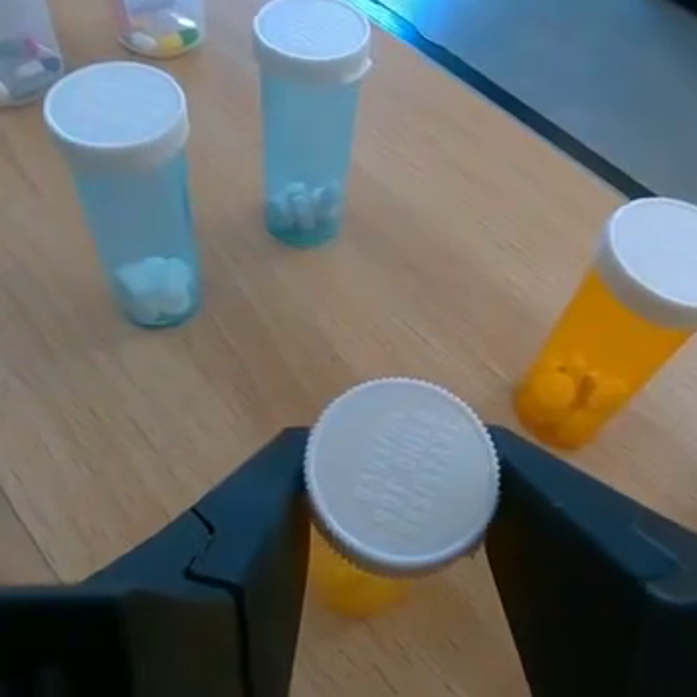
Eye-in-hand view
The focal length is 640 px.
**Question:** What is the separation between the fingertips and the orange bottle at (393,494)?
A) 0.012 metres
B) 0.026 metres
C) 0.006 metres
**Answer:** B

